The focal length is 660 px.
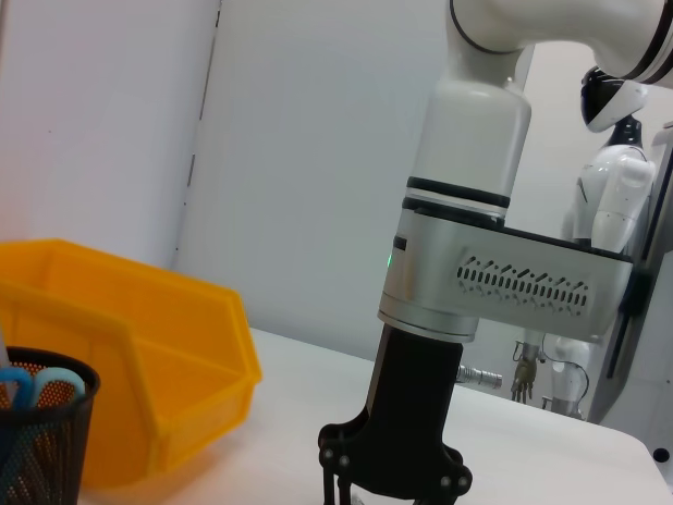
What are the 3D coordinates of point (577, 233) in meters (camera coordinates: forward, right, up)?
(1.967, 0.706, 0.056)

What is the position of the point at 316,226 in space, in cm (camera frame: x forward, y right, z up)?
(86.4, -2.6, 3.3)

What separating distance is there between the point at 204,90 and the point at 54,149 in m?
0.322

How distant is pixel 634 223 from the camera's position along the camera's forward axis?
71.27 inches

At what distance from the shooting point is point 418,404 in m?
0.368

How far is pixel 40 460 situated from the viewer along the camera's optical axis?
308 mm

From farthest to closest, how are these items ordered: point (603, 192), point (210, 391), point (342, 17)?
1. point (603, 192)
2. point (342, 17)
3. point (210, 391)

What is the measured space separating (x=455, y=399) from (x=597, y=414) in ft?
4.540

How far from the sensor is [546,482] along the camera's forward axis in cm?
58.6

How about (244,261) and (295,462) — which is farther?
(244,261)

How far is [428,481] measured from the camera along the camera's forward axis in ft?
1.227

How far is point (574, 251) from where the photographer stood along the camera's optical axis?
0.341 m

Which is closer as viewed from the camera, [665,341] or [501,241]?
[501,241]

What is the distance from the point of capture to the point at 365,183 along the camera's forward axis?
0.845 meters

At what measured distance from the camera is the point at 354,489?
500 millimetres

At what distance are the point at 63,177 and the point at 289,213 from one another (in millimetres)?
320

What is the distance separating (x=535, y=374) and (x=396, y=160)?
5.697 ft
